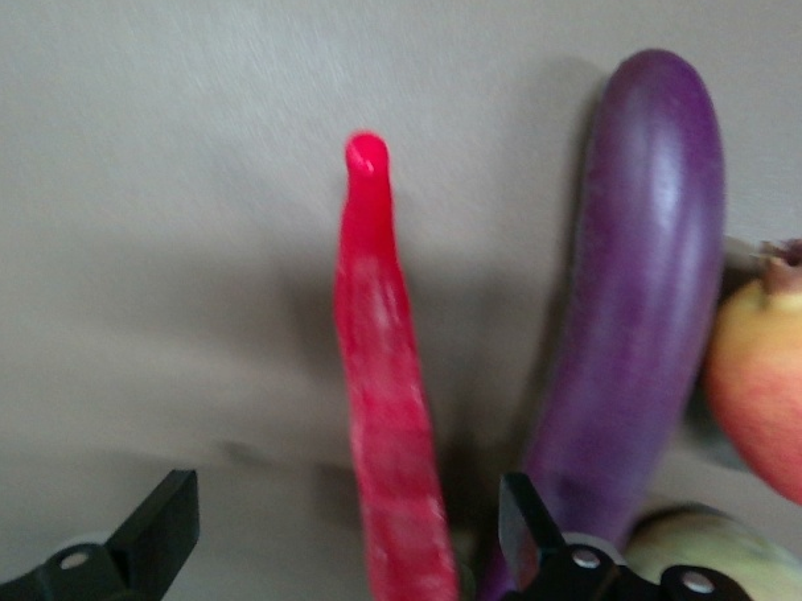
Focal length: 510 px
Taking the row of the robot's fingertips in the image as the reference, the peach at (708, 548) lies below it.
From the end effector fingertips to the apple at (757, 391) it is 5 in.
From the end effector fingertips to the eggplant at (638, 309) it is 4 in.
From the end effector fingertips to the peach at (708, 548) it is 5 in.
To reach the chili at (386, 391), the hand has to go right.
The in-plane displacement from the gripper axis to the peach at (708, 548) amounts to 5 in to the right and 1 in down.
